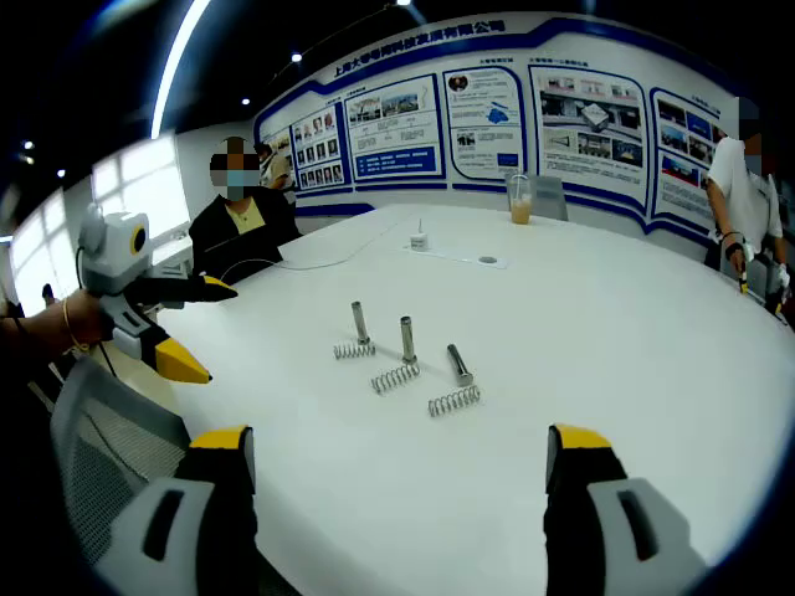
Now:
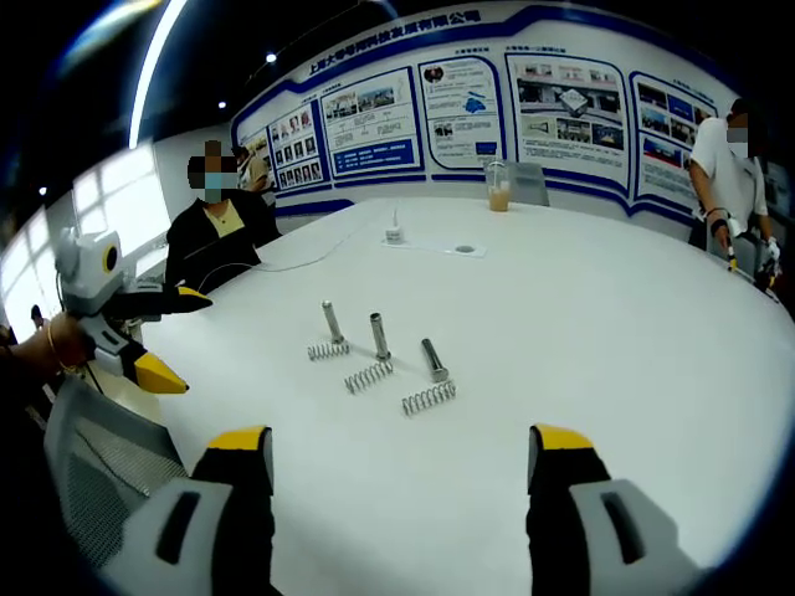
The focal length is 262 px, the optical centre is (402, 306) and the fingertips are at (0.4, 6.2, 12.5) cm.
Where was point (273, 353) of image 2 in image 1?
[297, 350]
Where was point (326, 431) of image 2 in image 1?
[349, 430]
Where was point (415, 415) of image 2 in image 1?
[440, 417]
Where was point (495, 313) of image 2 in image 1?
[517, 323]
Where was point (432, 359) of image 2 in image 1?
[458, 364]
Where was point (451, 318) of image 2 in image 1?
[475, 325]
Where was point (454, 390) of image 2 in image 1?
[478, 395]
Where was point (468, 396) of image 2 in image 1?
[493, 401]
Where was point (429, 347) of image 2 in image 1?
[455, 352]
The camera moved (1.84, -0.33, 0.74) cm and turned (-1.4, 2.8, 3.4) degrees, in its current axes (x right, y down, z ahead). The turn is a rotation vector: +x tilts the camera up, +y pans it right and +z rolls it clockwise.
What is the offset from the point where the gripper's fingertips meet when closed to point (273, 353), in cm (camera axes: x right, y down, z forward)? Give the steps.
Same point in image 1: (297, 350)
Lens distortion: too large to triangulate
Depth ≈ 32.2 cm
Right of the camera ≈ -17.5 cm
Down from the camera ≈ 6.3 cm
Offset = (right, down, depth) − fingertips = (-17.5, 6.3, 32.2) − (0.4, 6.2, 12.5) = (-17.9, 0.1, 19.7) cm
If I closed now, would that point be between the fingertips? no
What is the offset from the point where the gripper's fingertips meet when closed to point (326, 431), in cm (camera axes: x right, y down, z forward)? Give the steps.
Same point in image 1: (349, 430)
Lens distortion: too large to triangulate
Depth ≈ 21.8 cm
Right of the camera ≈ -7.1 cm
Down from the camera ≈ 11.7 cm
Offset = (right, down, depth) − fingertips = (-7.1, 11.7, 21.8) − (0.4, 6.2, 12.5) = (-7.5, 5.5, 9.3) cm
If I closed now, would that point be between the fingertips? no
